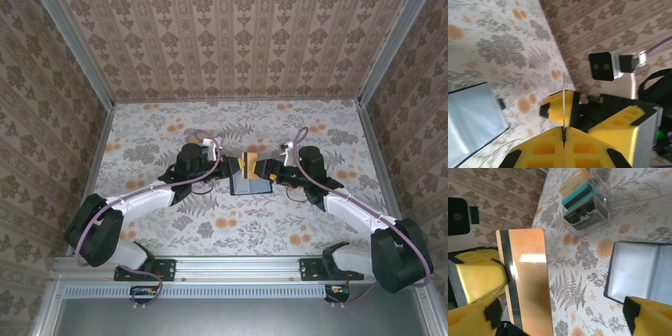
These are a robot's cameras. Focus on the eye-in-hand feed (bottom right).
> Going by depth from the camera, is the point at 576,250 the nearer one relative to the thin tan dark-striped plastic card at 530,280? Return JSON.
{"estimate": false}
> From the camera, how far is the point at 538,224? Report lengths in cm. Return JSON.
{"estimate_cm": 63.4}
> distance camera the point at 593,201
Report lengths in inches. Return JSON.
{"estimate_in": 10.6}
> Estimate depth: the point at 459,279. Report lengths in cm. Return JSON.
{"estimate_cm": 10.9}
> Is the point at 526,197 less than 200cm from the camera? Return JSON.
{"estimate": true}
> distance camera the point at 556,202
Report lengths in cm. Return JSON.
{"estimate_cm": 53.7}
